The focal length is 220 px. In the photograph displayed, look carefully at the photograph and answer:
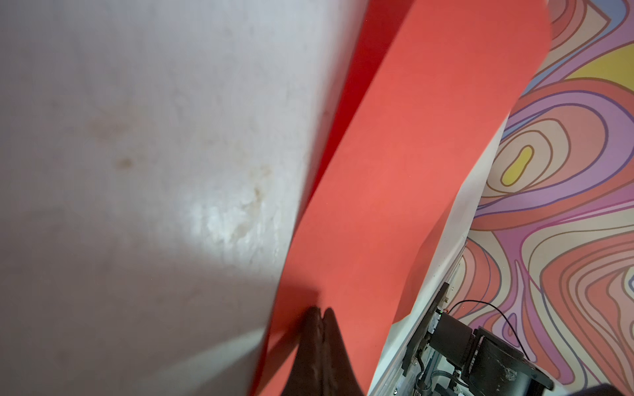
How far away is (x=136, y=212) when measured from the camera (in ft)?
0.129

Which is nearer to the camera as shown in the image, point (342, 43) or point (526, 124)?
point (342, 43)

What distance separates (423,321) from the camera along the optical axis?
0.371m

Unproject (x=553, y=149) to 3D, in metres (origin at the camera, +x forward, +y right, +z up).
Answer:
(0.477, 0.510, 0.091)

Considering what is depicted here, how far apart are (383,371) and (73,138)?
31.4cm

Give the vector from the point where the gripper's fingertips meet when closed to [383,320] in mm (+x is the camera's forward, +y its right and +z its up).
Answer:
(71, 49, -38)

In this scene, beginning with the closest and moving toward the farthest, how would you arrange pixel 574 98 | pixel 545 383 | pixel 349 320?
pixel 349 320, pixel 545 383, pixel 574 98

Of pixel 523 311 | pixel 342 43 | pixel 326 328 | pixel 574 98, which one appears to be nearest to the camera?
pixel 342 43

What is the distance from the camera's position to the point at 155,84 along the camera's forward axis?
0.036 meters

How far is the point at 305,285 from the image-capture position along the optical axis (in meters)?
0.085

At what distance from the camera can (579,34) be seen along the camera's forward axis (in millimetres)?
428

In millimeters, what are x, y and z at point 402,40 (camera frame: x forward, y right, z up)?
(63, 24, 41)

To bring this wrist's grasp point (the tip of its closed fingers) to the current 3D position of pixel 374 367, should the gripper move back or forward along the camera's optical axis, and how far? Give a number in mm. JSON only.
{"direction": "forward", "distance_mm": 100}

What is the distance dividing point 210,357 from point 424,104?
104 millimetres

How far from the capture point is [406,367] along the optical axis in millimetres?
345

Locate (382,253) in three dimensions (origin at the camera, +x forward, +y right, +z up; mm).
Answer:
(120, 35, -30)

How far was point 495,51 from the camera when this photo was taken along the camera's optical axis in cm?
9.7

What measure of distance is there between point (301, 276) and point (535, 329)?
2.555 ft

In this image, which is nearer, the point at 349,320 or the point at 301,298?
the point at 301,298

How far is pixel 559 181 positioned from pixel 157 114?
0.705m

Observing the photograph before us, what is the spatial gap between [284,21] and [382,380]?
0.329 m

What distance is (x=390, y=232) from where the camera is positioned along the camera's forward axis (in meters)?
0.115

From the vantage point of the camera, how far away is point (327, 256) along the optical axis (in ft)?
0.289

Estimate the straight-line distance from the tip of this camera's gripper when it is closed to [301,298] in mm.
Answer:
17

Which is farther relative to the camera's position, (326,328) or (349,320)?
(349,320)

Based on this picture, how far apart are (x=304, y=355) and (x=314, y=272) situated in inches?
1.01

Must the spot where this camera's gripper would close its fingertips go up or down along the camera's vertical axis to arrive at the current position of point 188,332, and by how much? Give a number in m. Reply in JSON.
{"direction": "up", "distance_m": 0.019}
